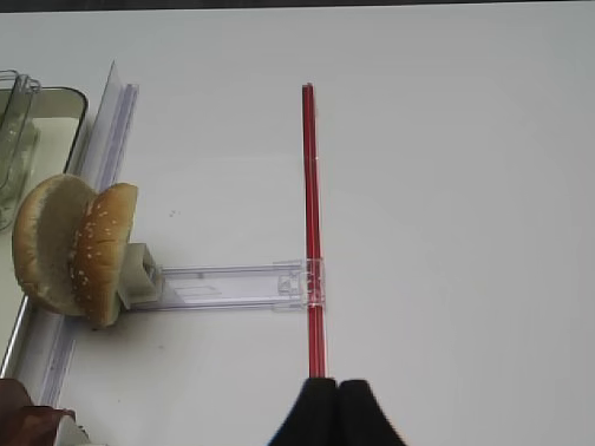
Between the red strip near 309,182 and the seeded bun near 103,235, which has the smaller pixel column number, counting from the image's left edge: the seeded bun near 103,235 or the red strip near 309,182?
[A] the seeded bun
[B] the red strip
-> [A] the seeded bun
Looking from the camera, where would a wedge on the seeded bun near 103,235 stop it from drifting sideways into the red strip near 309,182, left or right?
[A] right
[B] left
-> [A] right
